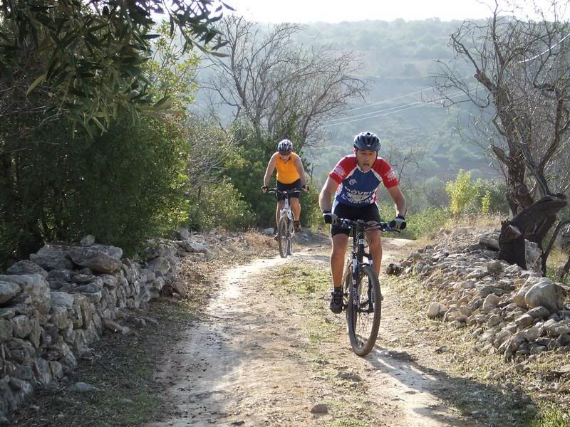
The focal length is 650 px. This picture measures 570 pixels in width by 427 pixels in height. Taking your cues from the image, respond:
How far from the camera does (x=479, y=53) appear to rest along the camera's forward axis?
13.6m

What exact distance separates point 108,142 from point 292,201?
595 cm

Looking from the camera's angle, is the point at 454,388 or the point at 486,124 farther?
the point at 486,124

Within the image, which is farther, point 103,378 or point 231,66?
point 231,66

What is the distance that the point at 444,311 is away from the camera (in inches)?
314

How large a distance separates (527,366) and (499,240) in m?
5.46

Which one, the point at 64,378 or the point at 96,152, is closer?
the point at 64,378

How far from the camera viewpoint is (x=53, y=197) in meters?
8.12

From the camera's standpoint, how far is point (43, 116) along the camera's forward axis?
7395 mm

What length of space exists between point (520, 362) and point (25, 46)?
5.25 m

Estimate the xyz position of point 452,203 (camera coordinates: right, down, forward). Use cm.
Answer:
(844, -52, 3300)

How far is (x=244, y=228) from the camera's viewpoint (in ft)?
67.6

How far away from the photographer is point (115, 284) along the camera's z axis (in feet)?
25.4

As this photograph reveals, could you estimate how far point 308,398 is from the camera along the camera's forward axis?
17.2ft

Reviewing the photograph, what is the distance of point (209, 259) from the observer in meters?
13.1

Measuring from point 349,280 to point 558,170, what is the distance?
11495mm

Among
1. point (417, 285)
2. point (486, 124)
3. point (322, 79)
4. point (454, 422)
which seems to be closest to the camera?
point (454, 422)

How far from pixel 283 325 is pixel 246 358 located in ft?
4.62

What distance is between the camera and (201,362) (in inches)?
257

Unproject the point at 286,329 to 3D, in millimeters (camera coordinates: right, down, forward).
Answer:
(21, 1369, 7680)

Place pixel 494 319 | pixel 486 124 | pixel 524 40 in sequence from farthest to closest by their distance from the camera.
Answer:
pixel 486 124, pixel 524 40, pixel 494 319

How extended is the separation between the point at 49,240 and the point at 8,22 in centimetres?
278

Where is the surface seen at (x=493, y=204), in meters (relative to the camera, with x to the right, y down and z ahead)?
(10.47, -0.45, 32.84)
